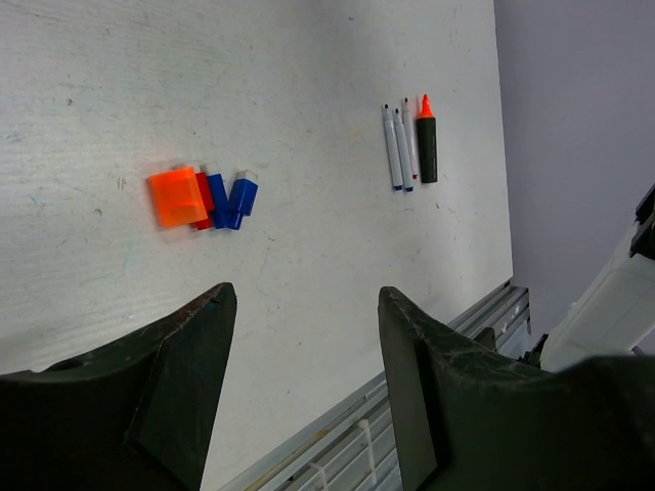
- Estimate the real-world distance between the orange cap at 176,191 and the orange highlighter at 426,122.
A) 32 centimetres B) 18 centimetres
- A
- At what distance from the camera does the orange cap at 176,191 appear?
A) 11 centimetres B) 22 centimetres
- B
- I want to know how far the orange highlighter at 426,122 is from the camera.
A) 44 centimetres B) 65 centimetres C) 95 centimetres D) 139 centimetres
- A
